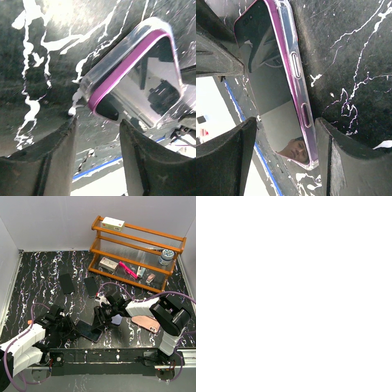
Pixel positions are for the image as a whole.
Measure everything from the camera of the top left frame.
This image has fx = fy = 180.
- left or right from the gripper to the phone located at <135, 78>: right
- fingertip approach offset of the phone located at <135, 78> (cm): 0.7
